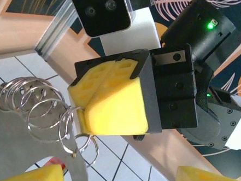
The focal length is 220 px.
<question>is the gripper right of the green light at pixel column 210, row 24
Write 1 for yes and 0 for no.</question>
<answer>0</answer>
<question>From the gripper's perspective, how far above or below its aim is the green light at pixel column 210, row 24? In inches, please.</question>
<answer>Up by 1.6 inches.</answer>
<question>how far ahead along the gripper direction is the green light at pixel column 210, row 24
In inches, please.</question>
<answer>6.4 inches.</answer>
